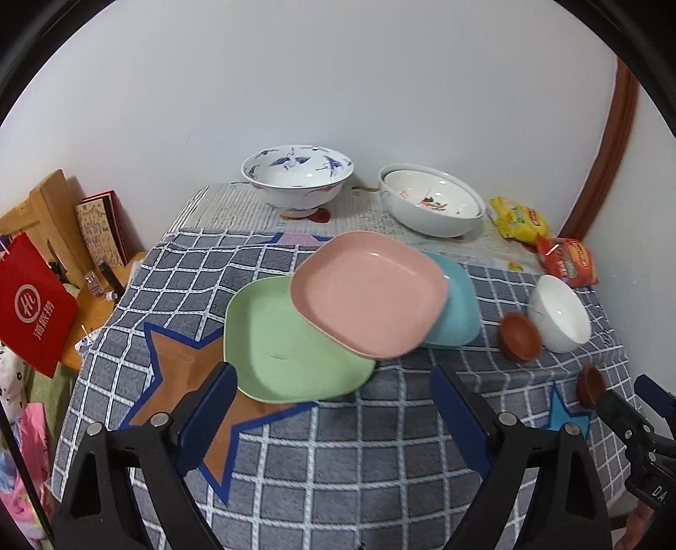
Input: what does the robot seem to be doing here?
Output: handling or sorting dishes
Input: How much distance lies between the pink plate at [367, 291] and the spot at [409, 371], point to point?
Output: 9.5cm
Input: What is the distance between the camera and the green plate at [278, 355]?
Output: 25.6cm
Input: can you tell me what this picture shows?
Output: dark robot grippers reach over a table with a checked cloth, holding colorful plates, white bowls, small brown cups and snack bags against a plain wall.
Input: If you stretched a string from the spot at [365, 268] straight to the green plate at [278, 355], how long would it be?
Output: 13.5cm
Input: Which is nearer to the camera, would you say: the spot at [409, 371] or the spot at [186, 268]?
Output: the spot at [409, 371]
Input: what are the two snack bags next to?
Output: the yellow and red snack bags are next to the white bowls on the right side of the table.
